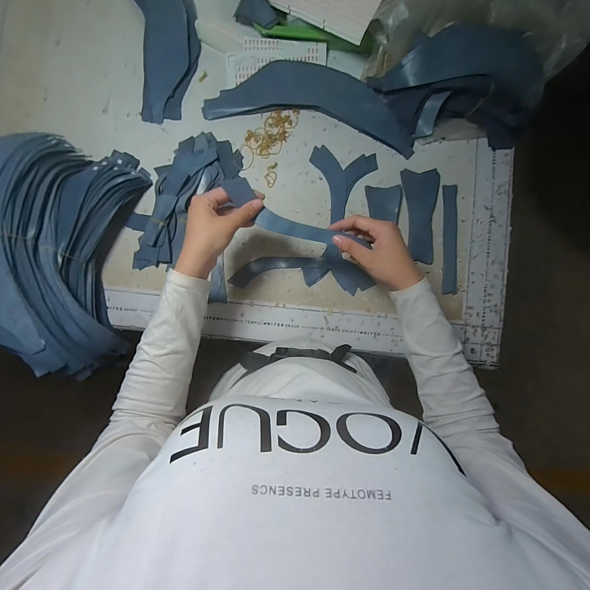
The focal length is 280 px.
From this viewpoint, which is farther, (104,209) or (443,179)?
(443,179)

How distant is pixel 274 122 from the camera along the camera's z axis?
0.502 metres

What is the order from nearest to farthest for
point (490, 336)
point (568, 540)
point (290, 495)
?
point (290, 495), point (568, 540), point (490, 336)

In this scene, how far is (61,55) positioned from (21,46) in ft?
0.243

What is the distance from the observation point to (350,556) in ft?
0.457

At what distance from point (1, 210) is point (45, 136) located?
0.416 ft

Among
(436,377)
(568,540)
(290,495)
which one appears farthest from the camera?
(436,377)

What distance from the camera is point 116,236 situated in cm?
48.9

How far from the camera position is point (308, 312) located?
0.484m

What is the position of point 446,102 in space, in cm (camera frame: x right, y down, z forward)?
(25.7, -32.7, 47.4)

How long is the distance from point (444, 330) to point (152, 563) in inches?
12.95

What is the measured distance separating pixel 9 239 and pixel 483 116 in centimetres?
73.3

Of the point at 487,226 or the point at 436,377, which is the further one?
the point at 487,226

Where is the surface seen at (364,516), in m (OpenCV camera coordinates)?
(0.039, 0.123, 0.155)

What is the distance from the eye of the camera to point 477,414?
32.6cm

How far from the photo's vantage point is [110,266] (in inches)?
19.21

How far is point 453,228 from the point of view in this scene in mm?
497

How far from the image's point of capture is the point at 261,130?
50.1cm

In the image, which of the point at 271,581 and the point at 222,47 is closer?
the point at 271,581

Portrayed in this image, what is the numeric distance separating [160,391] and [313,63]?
0.585 m

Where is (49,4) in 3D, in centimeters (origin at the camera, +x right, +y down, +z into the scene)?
(-44.8, -53.0, 50.9)

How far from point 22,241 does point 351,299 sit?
474 mm

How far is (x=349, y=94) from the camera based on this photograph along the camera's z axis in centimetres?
49.4
